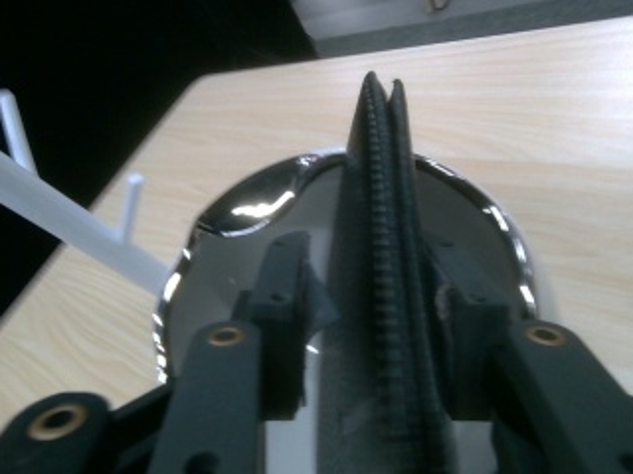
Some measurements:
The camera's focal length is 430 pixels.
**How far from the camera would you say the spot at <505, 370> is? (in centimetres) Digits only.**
6.7

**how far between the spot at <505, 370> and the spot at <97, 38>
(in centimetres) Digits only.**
100.0

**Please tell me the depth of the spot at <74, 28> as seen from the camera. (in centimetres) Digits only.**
81.1

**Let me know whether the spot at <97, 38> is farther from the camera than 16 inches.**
yes

